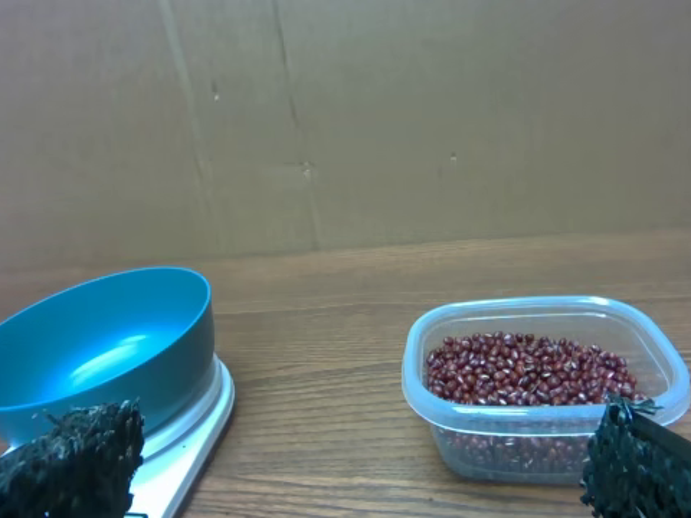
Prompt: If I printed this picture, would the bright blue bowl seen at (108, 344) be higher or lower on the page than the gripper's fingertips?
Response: higher

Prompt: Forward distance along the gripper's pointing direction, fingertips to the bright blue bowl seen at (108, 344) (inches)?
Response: 10.1 in

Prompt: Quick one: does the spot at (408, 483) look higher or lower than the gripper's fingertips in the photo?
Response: lower

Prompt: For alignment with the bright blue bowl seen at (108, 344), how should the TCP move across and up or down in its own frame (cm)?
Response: 22.7 cm to the left / 16.3 cm down

